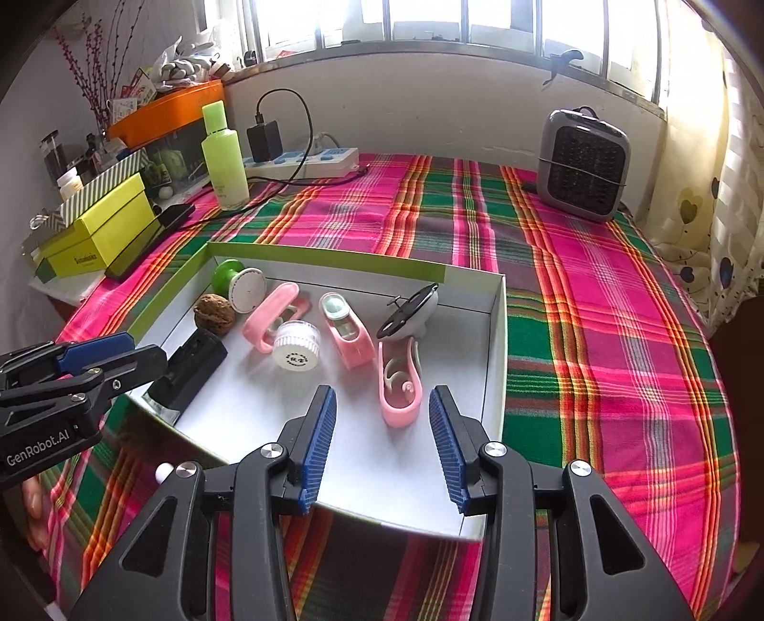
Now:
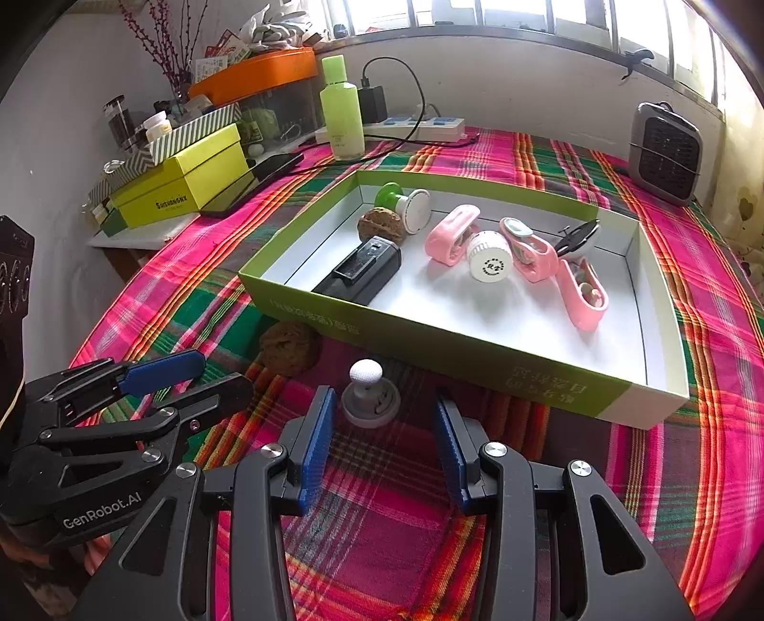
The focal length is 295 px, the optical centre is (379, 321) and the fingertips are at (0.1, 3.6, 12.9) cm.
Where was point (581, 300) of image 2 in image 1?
[383, 399]
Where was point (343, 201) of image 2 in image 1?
[196, 277]
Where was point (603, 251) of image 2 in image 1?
[460, 310]
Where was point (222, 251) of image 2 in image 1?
[113, 324]
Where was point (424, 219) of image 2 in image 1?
[257, 296]
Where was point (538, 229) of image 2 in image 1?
[382, 292]
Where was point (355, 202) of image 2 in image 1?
[210, 275]
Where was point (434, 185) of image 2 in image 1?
[274, 255]
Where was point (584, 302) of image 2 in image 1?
[385, 402]
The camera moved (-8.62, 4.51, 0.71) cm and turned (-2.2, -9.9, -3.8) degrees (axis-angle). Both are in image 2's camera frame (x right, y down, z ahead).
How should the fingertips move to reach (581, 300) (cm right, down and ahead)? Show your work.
In image 1: (383, 399)
Lens distortion: too large to triangulate
Estimated depth ~ 13.2 cm
Right of the camera ~ 11.0 cm
Down from the camera ~ -1.1 cm
From the fingertips = (right, down, depth) - fingertips = (11.0, -1.1, 13.2) - (0.1, 3.6, 12.9) = (10.9, -4.7, 0.3) cm
Between the fingers? no
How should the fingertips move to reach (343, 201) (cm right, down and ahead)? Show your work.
In image 1: (196, 277)
Lens distortion: too large to triangulate
Estimated depth ~ 23.2 cm
Right of the camera ~ -3.0 cm
Down from the camera ~ -10.0 cm
From the fingertips = (right, down, depth) - fingertips = (-3.0, -10.0, 23.2) - (0.1, 3.6, 12.9) = (-3.1, -13.6, 10.3) cm
Between the fingers? no
